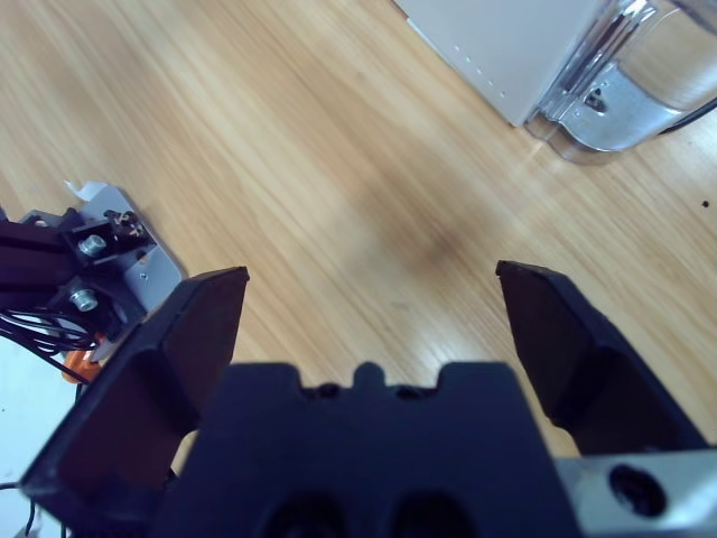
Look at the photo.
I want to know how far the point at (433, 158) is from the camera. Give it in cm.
25.5cm
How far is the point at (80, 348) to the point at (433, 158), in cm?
30.8cm
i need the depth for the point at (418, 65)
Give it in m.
0.259m
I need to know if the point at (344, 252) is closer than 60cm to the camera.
yes
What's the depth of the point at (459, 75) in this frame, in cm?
25.6cm
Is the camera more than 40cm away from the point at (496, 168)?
no
